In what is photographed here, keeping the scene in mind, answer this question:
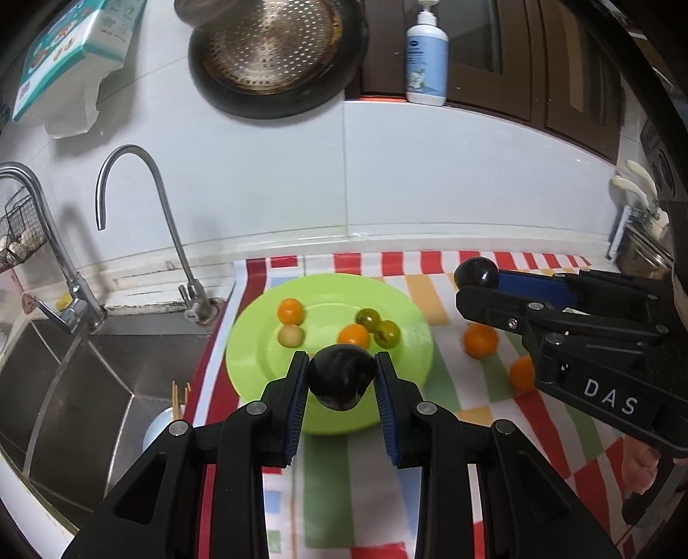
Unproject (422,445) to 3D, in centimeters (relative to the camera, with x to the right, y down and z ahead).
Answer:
(2.3, 4.4, 6.3)

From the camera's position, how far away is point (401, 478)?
0.554 ft

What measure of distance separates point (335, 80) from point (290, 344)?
1.011 feet

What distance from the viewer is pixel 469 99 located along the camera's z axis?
1.044 feet

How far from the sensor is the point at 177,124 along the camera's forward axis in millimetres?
260

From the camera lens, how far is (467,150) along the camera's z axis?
31.9cm

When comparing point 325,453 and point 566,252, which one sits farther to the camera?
point 566,252

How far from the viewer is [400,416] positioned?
0.073 metres

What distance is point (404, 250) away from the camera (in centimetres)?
40.1

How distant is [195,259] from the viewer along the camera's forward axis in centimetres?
38.4

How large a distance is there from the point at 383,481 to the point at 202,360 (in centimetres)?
23.2

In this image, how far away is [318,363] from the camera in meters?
0.107

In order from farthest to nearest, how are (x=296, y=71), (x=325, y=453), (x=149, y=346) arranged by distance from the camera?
1. (x=149, y=346)
2. (x=296, y=71)
3. (x=325, y=453)

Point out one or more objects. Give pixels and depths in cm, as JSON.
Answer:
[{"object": "green plate", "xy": [413, 344], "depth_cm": 26.4}, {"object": "striped cloth", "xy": [387, 494], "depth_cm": 15.9}, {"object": "dark fruit", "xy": [340, 376], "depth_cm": 10.0}]

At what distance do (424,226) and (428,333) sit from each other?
199mm

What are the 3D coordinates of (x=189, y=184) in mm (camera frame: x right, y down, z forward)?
(-224, -159, 320)

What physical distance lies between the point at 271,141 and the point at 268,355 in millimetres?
269

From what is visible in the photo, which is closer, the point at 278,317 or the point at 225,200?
the point at 278,317
